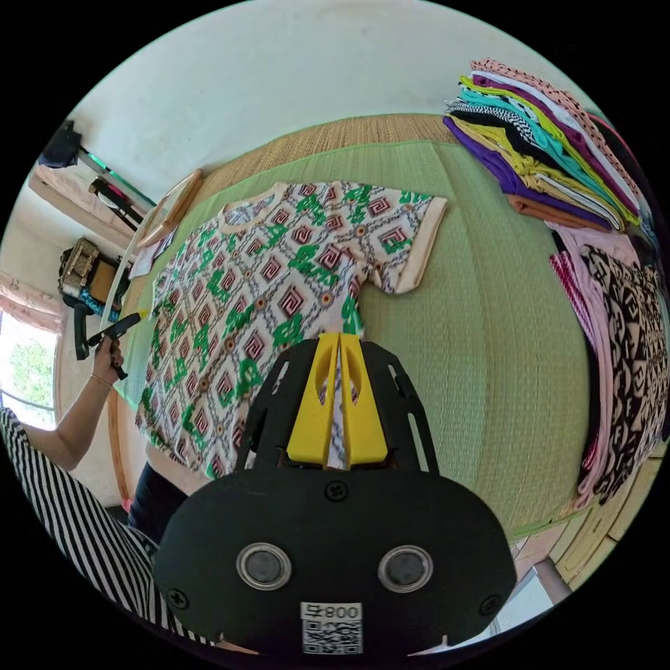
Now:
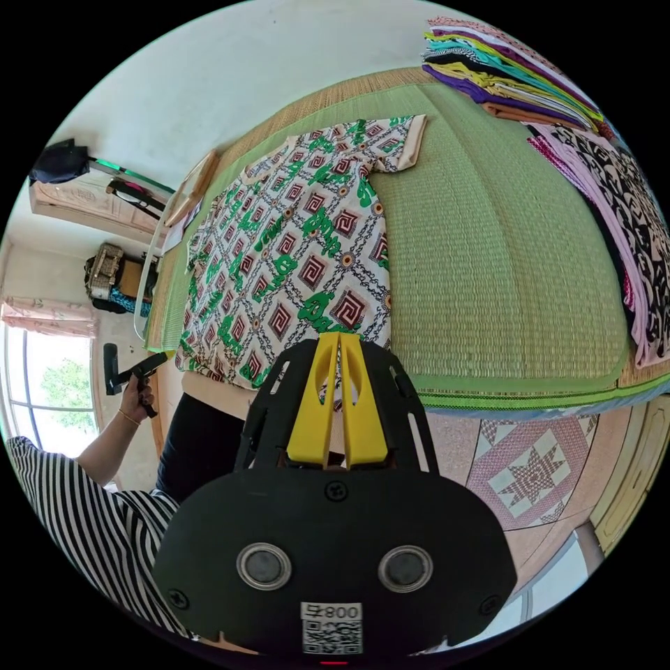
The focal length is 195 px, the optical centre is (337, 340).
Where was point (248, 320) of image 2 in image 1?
[212, 420]
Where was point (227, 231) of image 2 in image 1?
[196, 286]
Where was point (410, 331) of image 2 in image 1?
hidden
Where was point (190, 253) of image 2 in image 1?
[155, 296]
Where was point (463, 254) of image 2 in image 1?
[441, 418]
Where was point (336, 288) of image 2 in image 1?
hidden
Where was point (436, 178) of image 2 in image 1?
[435, 307]
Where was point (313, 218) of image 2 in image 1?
[287, 325]
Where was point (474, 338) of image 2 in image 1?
hidden
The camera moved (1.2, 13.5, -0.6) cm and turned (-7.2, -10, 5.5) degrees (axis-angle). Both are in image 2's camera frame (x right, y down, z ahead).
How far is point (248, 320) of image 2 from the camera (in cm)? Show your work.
Same point in image 1: (212, 420)
Lens distortion: too large to triangulate
Depth by eye ≈ 29.7 cm
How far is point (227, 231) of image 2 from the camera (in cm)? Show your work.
Same point in image 1: (196, 286)
Lens distortion: too large to triangulate
Depth by eye ≈ 39.5 cm
